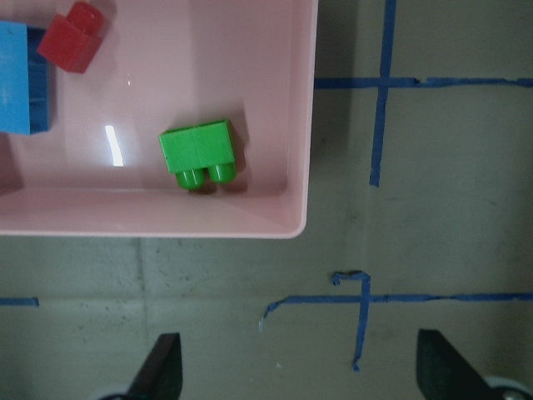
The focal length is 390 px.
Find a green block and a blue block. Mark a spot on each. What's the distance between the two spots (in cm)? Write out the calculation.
Green block: pixel (193, 149), depth: about 35.8 cm
Blue block: pixel (22, 67), depth: about 33.3 cm
Difference in the image plane: about 15.9 cm
Depth difference = 35.8 - 33.3 = 2.5 cm
Distance = sqrt(difference in the image plane^2 + depth difference^2) = sqrt(15.9^2 + 2.5^2) = 16.1 cm
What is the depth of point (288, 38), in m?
0.36
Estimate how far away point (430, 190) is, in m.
0.41
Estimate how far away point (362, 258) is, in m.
0.43
